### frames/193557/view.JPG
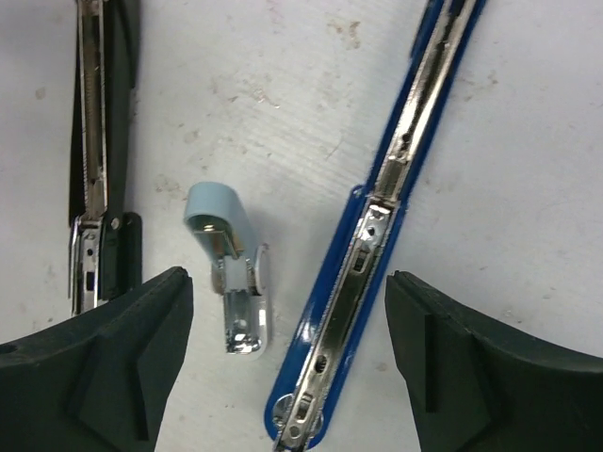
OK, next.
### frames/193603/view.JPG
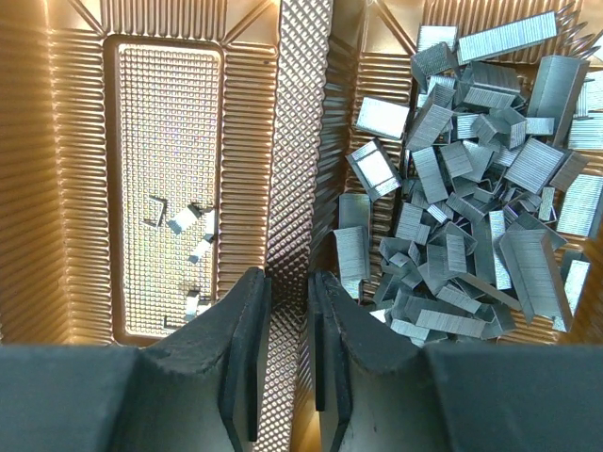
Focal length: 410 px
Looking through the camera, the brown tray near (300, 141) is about 126 millimeters away.
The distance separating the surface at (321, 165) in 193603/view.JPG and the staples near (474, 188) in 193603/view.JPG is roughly 62 millimeters.
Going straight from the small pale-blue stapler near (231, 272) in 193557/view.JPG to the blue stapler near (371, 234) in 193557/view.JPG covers 76 millimeters.
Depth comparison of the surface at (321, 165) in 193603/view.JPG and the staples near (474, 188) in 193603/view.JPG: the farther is the staples near (474, 188) in 193603/view.JPG.
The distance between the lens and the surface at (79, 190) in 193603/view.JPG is 180 millimeters.
